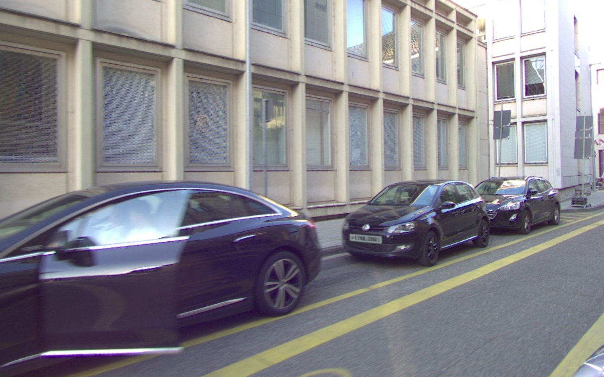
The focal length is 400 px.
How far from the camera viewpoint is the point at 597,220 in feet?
42.2

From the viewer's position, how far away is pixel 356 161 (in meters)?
13.7

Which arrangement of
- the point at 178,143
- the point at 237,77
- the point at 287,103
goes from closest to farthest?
the point at 178,143
the point at 237,77
the point at 287,103

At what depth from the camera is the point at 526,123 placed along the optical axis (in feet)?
69.0

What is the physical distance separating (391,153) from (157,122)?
9.23 m

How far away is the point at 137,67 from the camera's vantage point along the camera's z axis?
829 centimetres

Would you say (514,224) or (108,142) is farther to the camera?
(514,224)

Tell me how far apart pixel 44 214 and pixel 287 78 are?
852 cm

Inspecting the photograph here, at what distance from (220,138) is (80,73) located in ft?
11.9

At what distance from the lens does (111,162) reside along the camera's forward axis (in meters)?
7.96

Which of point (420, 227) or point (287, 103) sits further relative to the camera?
point (287, 103)

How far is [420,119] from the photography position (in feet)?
54.7

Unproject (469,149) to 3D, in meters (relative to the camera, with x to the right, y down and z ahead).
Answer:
(7.95, -1.83, 19.68)

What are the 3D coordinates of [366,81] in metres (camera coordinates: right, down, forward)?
(2.23, -3.58, 13.95)

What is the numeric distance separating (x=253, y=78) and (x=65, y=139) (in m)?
4.90

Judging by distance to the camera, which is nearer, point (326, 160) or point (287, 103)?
point (287, 103)

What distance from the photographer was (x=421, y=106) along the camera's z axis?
16.6 meters

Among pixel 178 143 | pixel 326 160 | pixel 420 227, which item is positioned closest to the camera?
pixel 420 227

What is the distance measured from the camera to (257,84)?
416 inches

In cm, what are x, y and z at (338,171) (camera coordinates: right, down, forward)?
(115, -53, 1294)

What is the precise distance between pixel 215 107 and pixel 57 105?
12.4 ft

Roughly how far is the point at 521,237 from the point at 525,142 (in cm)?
1325

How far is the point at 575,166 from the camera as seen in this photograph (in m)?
22.9
